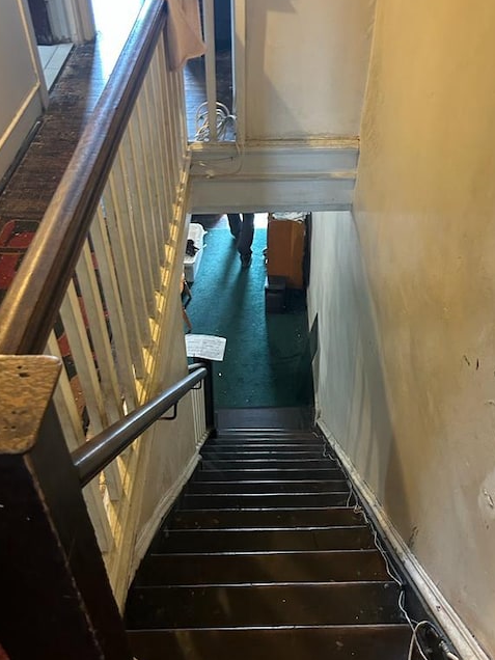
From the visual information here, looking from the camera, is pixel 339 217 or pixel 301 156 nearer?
pixel 301 156

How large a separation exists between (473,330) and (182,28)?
1.55 m

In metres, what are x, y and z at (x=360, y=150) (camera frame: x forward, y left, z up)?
(2.82, -0.54, 0.86)

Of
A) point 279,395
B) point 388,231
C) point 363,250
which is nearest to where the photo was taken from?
point 388,231

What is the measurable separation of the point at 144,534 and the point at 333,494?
47.9 inches

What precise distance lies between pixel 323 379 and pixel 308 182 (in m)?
2.04

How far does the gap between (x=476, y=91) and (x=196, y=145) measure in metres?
1.77

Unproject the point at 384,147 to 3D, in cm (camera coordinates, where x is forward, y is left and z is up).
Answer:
(236, -55, 73)

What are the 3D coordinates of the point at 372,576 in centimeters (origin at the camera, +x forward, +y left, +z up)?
(198, -41, -80)

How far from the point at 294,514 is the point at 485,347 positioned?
1486 mm

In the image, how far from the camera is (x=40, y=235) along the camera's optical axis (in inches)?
38.5

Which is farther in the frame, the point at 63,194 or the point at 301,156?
the point at 301,156

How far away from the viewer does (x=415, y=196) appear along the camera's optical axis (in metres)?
1.86

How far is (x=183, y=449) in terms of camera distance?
2.88 metres

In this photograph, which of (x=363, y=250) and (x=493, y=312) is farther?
(x=363, y=250)

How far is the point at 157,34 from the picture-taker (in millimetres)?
1811

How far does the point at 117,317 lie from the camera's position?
4.85ft

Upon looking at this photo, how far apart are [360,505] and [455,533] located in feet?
3.92

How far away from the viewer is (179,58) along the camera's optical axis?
2156 millimetres

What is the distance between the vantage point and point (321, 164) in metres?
2.93

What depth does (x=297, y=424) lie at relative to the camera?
506 cm

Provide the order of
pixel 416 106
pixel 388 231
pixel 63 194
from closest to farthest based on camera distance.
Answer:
pixel 63 194 < pixel 416 106 < pixel 388 231

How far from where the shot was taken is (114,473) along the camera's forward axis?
145 cm
